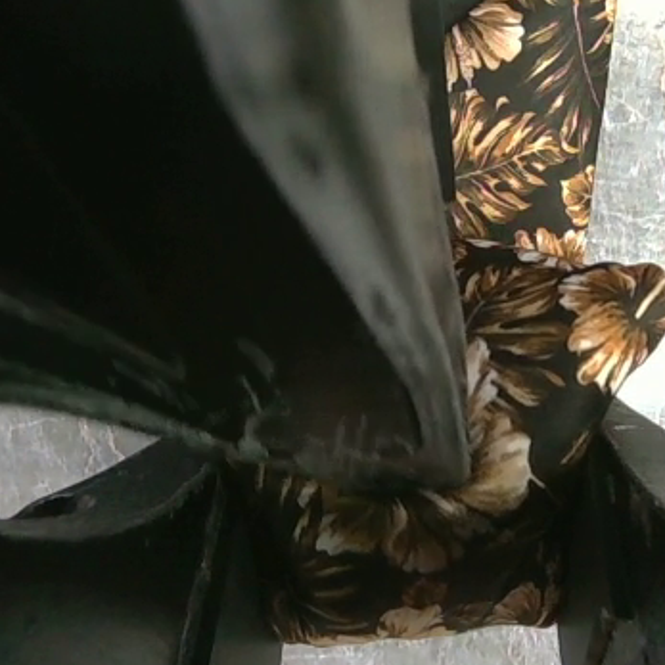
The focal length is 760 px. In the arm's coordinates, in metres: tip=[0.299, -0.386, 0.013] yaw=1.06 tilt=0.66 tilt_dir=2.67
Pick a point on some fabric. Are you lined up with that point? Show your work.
Fabric: pixel (359, 566)
Where the gripper would land, going straight down: (424, 361)
Error right in the picture ≈ -0.004 m
Error up in the picture ≈ -0.002 m
Picture right, in the arm's axes = (cos(yaw), sin(yaw)) = (cos(1.06), sin(1.06)) = (0.489, 0.872)
Picture up, in the arm's axes = (-sin(yaw), cos(yaw)) = (-0.872, 0.489)
Move = error right × picture right + error up × picture up = -0.004 × (0.489, 0.872) + (-0.002) × (-0.872, 0.489) = (0.000, -0.004) m
Target = tip + move = (0.299, -0.386) + (0.000, -0.004) = (0.299, -0.390) m
Length of the move = √(0.000² + (-0.004)²) = 0.004 m
Lined up (within 0.02 m)? 0.004 < 0.02, so yes
